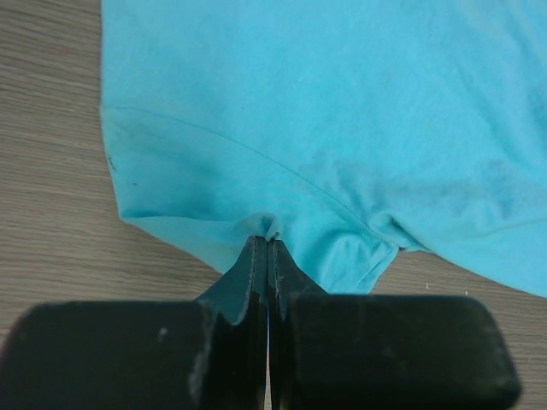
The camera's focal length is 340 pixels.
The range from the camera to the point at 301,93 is 22.6 cm.
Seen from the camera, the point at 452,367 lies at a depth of 3.0 cm.
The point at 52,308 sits 3.3 cm from the camera.
